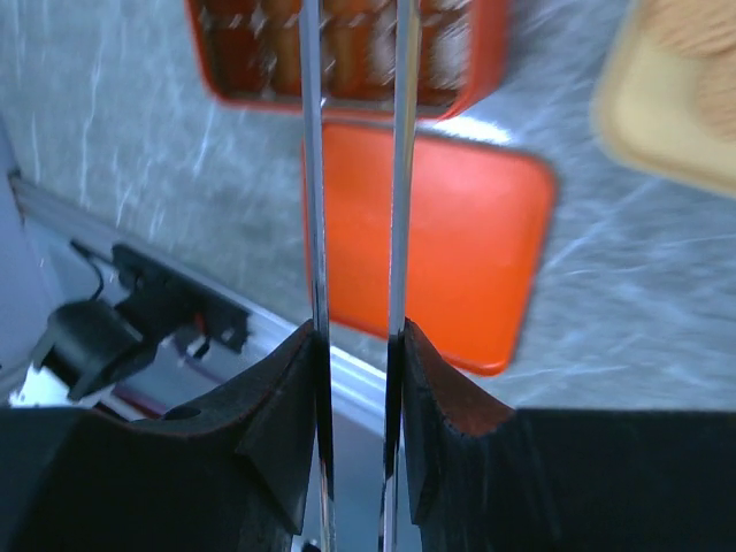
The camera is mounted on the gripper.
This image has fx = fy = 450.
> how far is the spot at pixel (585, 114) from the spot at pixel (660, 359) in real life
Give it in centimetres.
17.5 centimetres.
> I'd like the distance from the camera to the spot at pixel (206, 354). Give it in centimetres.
57.8 centimetres.
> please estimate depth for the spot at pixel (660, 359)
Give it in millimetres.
306 millimetres.
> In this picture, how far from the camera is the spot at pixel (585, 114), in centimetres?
25.6 centimetres.
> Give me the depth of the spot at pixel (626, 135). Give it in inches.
9.8 inches.
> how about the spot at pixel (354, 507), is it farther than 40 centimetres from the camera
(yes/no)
Yes.
